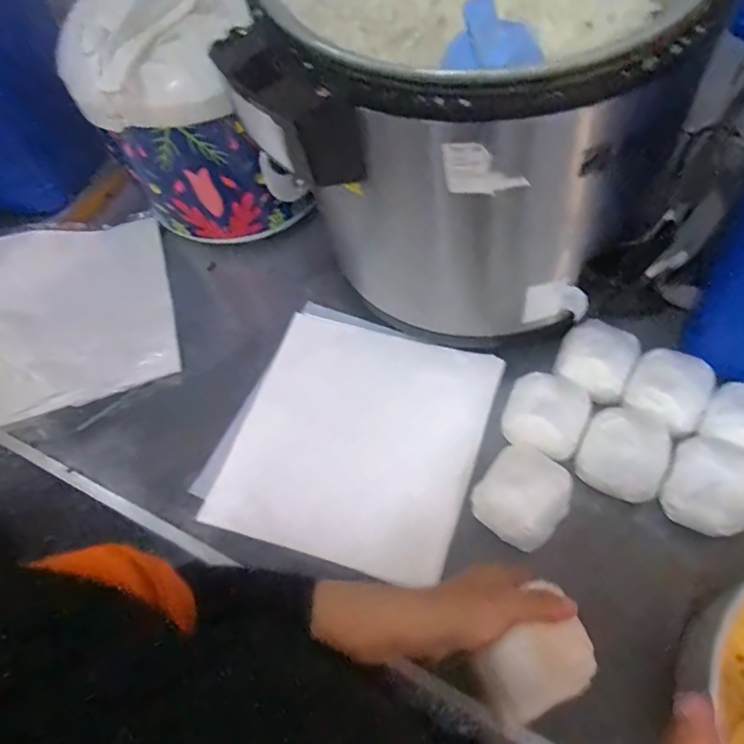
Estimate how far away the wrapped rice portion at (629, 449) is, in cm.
50.8
